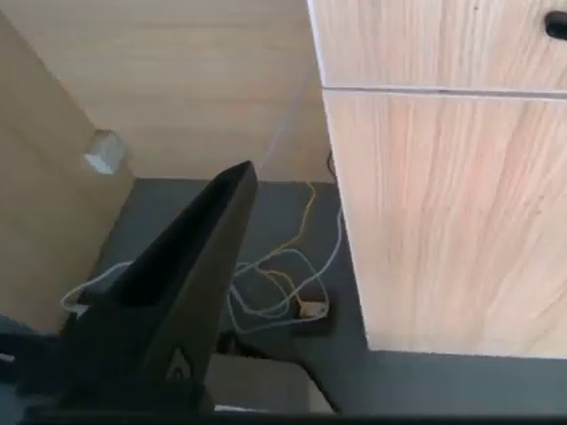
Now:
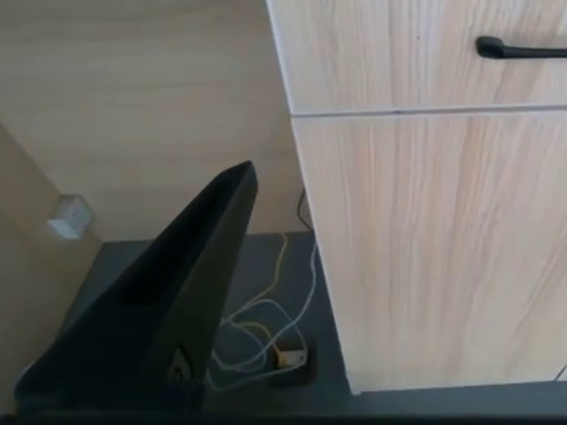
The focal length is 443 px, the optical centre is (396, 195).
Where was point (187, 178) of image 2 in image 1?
[218, 122]
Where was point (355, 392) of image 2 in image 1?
[373, 348]
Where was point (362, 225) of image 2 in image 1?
[392, 203]
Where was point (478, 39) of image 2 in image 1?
[549, 15]
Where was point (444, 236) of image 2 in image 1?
[479, 220]
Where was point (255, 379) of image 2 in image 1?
[278, 326]
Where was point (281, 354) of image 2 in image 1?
[303, 304]
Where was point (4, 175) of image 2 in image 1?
[40, 107]
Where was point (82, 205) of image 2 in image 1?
[116, 141]
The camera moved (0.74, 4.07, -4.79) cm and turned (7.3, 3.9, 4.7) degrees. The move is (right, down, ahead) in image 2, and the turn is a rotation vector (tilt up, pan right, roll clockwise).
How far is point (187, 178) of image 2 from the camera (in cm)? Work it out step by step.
In image 1: (218, 122)
Lens distortion: small
Without the rotation = (218, 122) rotated by (-7.3, -3.9, -4.7) degrees = (181, 194)
Shift in y = 194 - 178 = 16 px
Pixels from centre = 194 - 195 = -1 px
Depth = (focal length · move down - pixels from centre · move ahead) / shift = (443 · 4.07 - (-1) · (-4.79)) / 16 = (1803.01 - 4.79) / 16 = 1798.22 / 16 = 112.4 cm
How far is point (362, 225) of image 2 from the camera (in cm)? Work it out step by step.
In image 1: (392, 203)
Lens distortion: small
Without the rotation = (392, 203) rotated by (-7.3, -3.9, -4.7) degrees = (365, 262)
Shift in y = 262 - 225 = 37 px
Pixels from centre = 262 - 195 = 67 px
Depth = (focal length · move down - pixels from centre · move ahead) / shift = (443 · 4.07 - 67 · (-4.79)) / 37 = (1803.01 - (-320.93)) / 37 = 2123.94 / 37 = 57.4 cm
